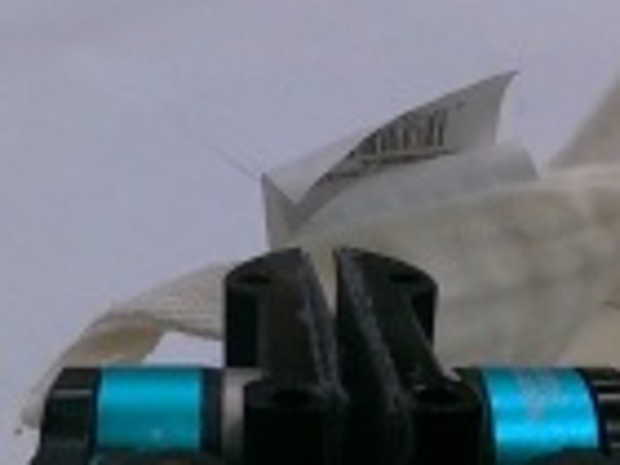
[request] distance camera point (569, 46)
[reply] Approx. 0.426 m.
[request] Depth reading at point (174, 396)?
[reply] Approx. 0.082 m.
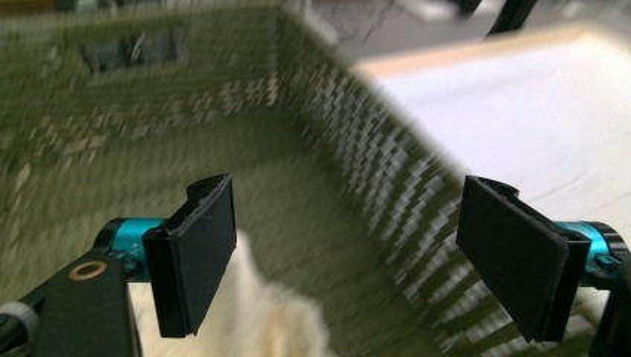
[request] distance camera point (113, 87)
[reply] Approx. 0.276 m.
[request] Depth reading at point (67, 66)?
[reply] Approx. 0.250 m.
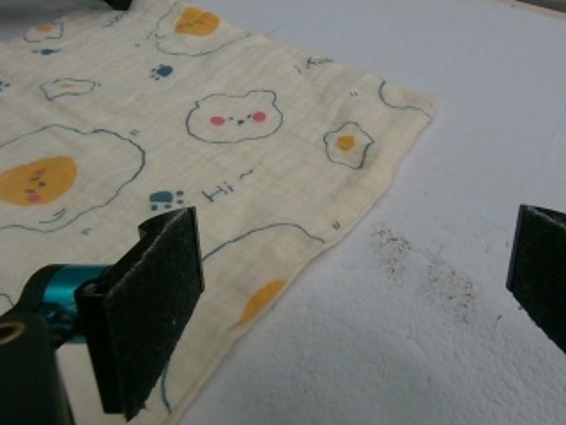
[request] distance camera point (289, 25)
[reply] Approx. 0.299 m.
[request] Depth reading at point (464, 62)?
[reply] Approx. 0.258 m.
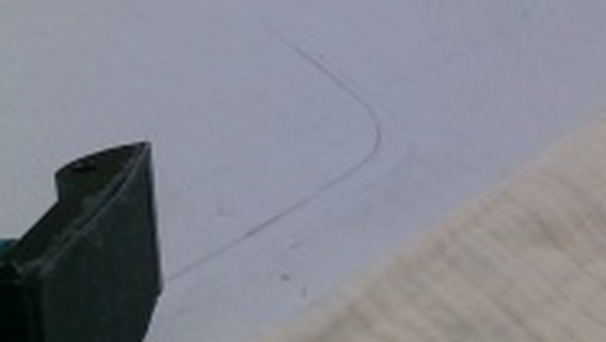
[request] distance camera point (446, 246)
[reply] Approx. 0.214 m.
[request] Depth reading at point (162, 333)?
[reply] Approx. 0.180 m.
